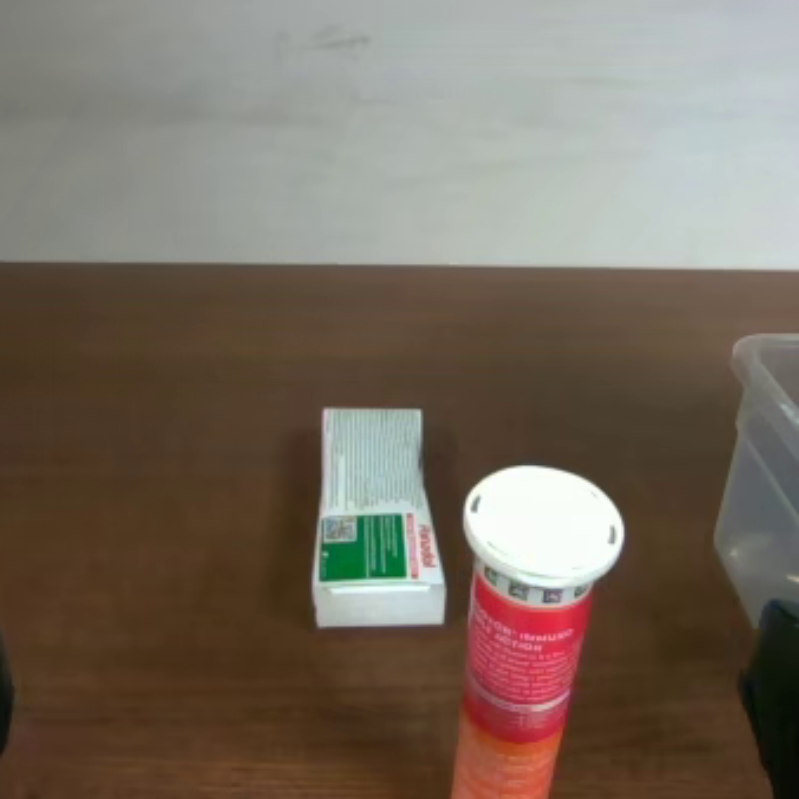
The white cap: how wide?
About 1.3 inches

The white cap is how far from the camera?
About 6.4 inches

